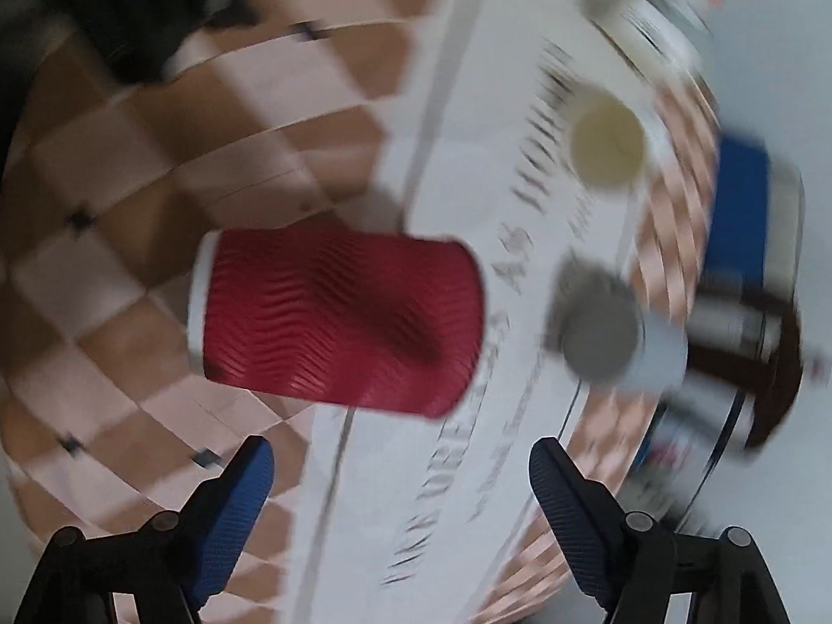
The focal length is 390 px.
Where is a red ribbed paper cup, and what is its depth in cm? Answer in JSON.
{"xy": [335, 316], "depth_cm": 13.3}
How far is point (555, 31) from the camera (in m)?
0.208
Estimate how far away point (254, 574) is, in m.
0.236
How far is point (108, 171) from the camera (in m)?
0.129
